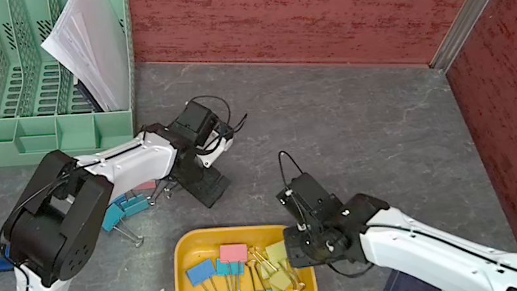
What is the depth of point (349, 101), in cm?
116.6
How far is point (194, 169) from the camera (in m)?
0.843
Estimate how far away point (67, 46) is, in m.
0.910
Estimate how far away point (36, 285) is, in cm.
55.8
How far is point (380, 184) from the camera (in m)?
1.015
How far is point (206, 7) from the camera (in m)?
1.129
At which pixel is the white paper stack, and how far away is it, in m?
(89, 36), 0.957 m
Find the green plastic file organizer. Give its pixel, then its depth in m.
(32, 99), 1.134 m
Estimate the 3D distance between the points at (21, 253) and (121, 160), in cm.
16.2
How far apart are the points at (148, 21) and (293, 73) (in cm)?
39.7
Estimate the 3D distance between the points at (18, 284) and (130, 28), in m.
0.717
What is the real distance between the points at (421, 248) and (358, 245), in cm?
8.2
